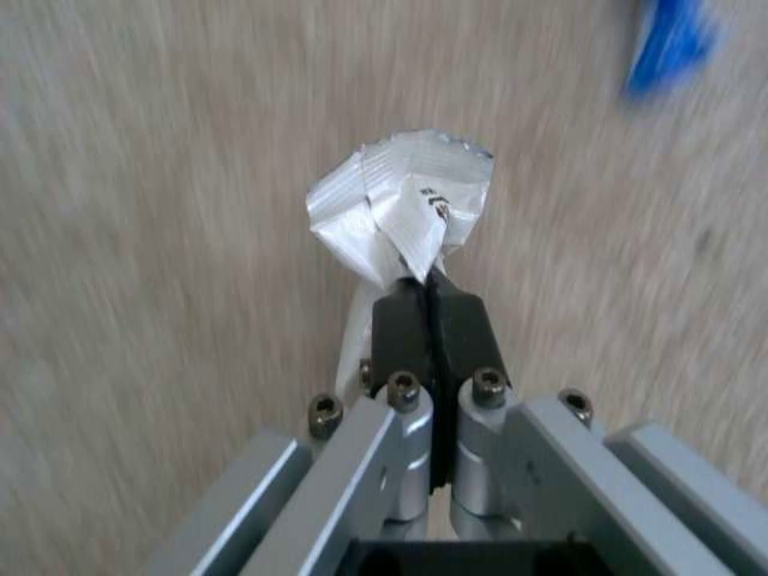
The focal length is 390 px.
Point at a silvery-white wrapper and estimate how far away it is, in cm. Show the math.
Position in the image: (403, 201)
Endpoints: (307, 200), (423, 282)
Size in pixels = √((423 − 307)² + (282 − 200)²) = 142 px
True size ≈ 4.5 cm
Distance from the camera = focal length × true size / size in pixels = 390 × 4.5 / 142 = 12.4 cm
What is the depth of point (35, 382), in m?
0.14
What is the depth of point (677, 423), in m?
0.18
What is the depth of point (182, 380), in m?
0.15
